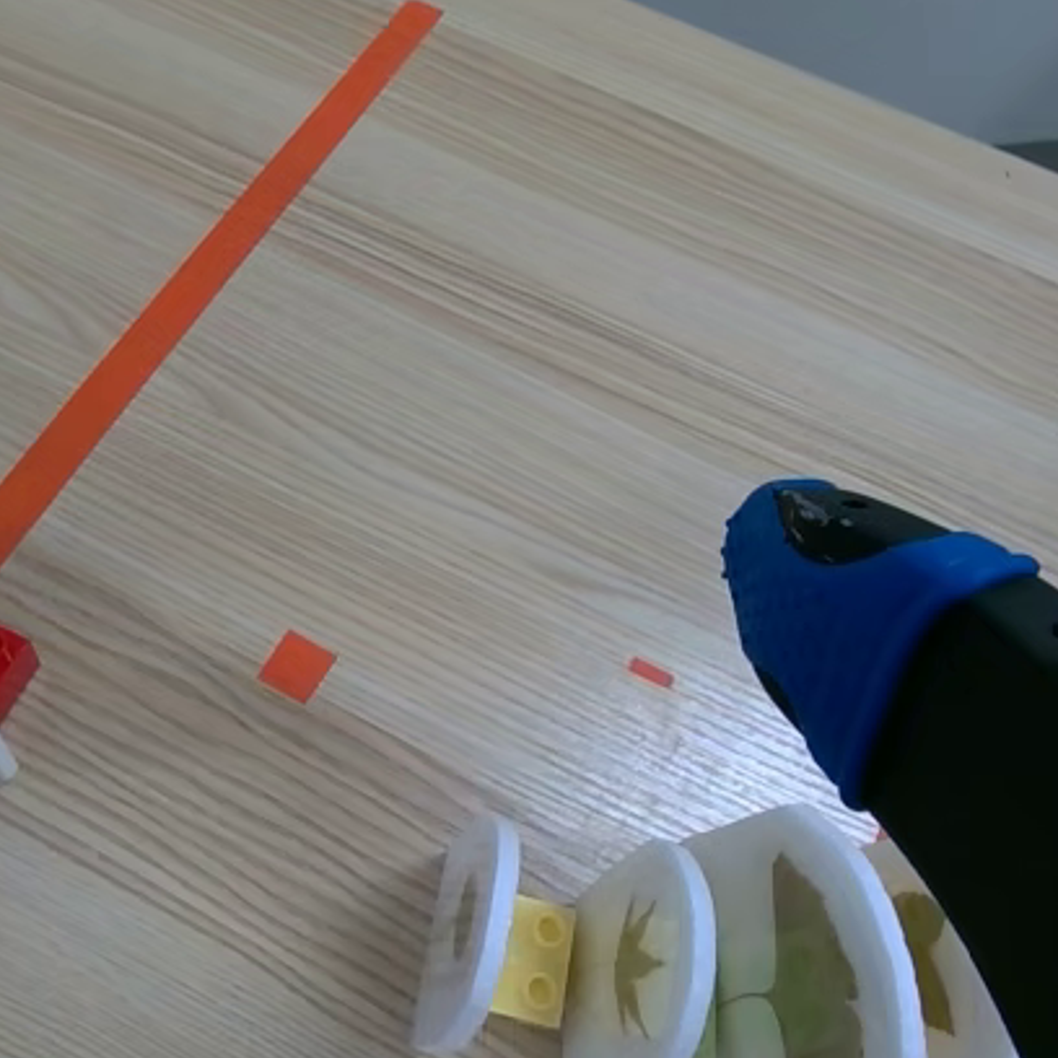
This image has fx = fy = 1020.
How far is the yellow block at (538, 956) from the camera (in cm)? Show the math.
Physical size ≈ 3.3 cm
Edges: (524, 1020), (550, 904)
Apparent size = √((550 - 524)² + (1020 - 904)²) = 119 px
Distance from the camera = focal length · physical size / apparent size = 1020 · 3.3 / 119 = 28.3 cm
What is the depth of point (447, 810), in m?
0.32
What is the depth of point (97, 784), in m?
0.32
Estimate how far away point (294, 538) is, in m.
0.36
